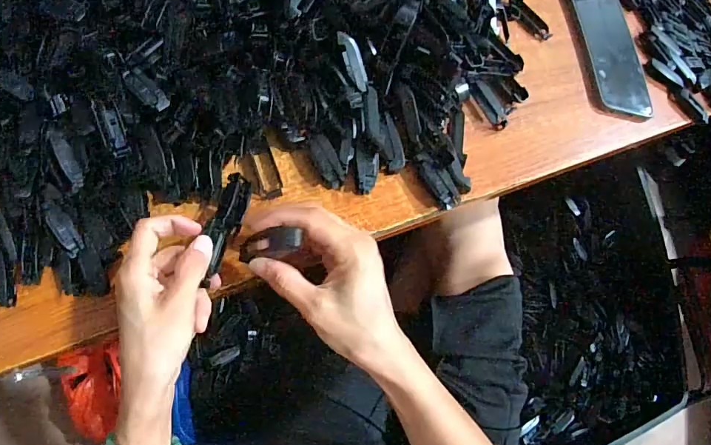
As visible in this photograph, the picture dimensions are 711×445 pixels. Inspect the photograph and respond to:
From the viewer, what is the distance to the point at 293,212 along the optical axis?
0.289m

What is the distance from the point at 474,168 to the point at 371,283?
154mm

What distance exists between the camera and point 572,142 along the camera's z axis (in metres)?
0.391

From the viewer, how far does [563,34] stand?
0.423 meters

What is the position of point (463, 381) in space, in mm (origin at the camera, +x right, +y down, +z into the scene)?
(112, 154, 425)

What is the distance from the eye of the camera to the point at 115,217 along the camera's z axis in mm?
315

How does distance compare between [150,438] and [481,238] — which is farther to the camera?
[481,238]

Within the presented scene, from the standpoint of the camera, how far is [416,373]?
0.966 ft

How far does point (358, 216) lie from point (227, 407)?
1.360ft

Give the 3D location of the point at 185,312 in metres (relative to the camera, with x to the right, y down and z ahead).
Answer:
(-0.105, 0.055, 0.267)

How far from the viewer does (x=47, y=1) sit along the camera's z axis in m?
0.292

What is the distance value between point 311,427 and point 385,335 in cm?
29.6

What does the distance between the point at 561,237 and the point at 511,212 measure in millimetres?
107

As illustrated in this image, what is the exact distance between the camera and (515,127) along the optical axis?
1.272ft

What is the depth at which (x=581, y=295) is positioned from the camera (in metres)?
0.739

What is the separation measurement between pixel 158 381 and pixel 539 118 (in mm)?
381

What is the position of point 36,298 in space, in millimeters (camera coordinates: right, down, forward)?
(-267, 60, 311)

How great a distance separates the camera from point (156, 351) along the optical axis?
25.1cm

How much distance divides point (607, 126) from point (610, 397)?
0.531 metres
